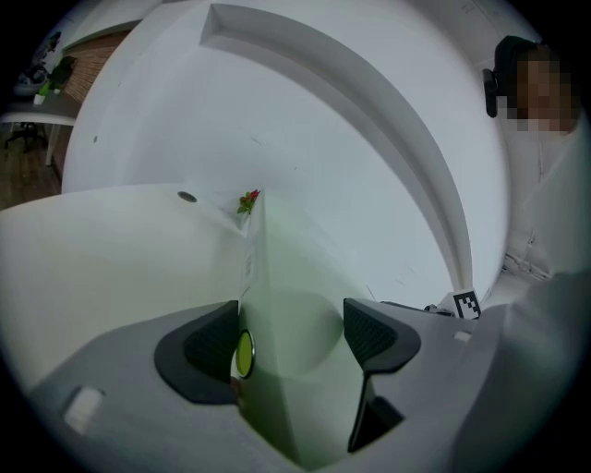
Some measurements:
Distance of the surface at column 404, row 285 relative to the surface at column 401, row 257 (mm)? Answer: 248 mm
Distance of the surface at column 405, row 236 relative to the surface at column 223, row 231 (mm)? Answer: 839 mm
Distance of the surface at column 178, row 228 relative to the surface at column 265, row 168 (mm)? Answer: 340 mm
How far does the camera sit from the surface at column 178, row 228 (mm)? Answer: 271 mm
